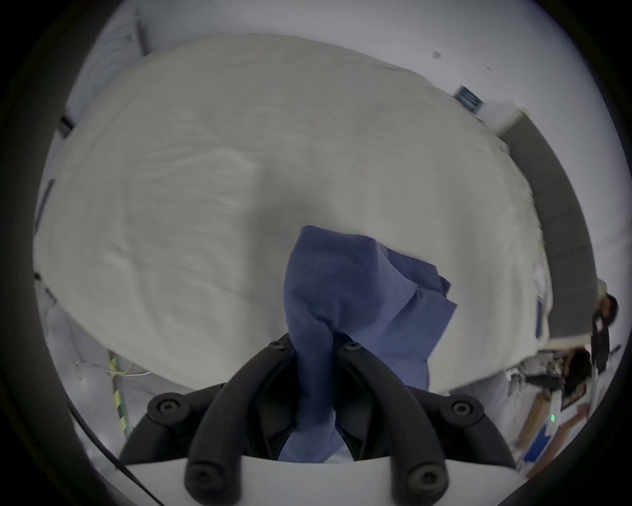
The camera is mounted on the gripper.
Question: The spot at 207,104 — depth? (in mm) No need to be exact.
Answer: 224 millimetres.

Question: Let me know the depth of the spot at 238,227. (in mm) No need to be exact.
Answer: 192 millimetres.

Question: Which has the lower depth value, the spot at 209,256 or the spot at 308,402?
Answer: The spot at 308,402.

